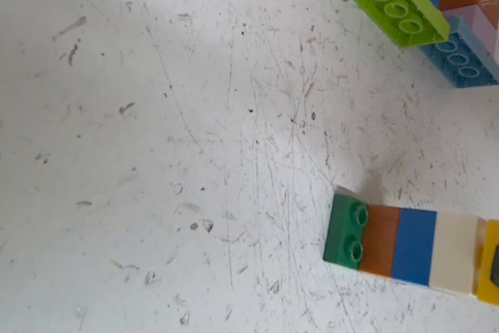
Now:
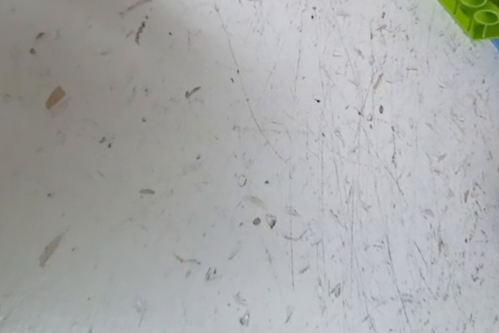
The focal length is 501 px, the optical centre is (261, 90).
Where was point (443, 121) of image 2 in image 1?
[374, 124]
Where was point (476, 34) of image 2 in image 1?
[403, 42]
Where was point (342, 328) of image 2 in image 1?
[281, 323]
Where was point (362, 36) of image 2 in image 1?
[292, 48]
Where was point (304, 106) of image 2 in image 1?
[237, 116]
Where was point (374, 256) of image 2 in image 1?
[311, 254]
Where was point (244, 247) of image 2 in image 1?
[182, 251]
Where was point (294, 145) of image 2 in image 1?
[229, 153]
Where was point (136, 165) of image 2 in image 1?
[72, 178]
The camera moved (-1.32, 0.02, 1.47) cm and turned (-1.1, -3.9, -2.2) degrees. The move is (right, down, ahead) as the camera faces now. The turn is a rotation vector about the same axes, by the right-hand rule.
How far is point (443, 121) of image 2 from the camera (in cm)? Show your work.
In image 1: (374, 124)
Lens distortion: small
Without the rotation = (374, 124) rotated by (1.1, 3.9, 2.2) degrees = (409, 120)
Disparity in x = 409 - 443 = -34 px
Pixels from centre = 409 - 261 = 148 px
Depth = (focal length * move right - pixels from centre * move ahead) / disparity = (501 * (-1.32) - 148 * 1.47) / (-34) = (-661.32 - 217.56) / (-34) = -878.88 / (-34) = 25.8 cm
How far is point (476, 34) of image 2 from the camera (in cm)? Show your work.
In image 1: (403, 42)
Lens distortion: small
Without the rotation = (403, 42) rotated by (1.1, 3.9, 2.2) degrees = (443, 37)
Disparity in x = 443 - 476 = -33 px
Pixels from centre = 443 - 261 = 182 px
Depth = (focal length * move right - pixels from centre * move ahead) / disparity = (501 * (-1.32) - 182 * 1.47) / (-33) = (-661.32 - 267.54) / (-33) = -928.86 / (-33) = 28.1 cm
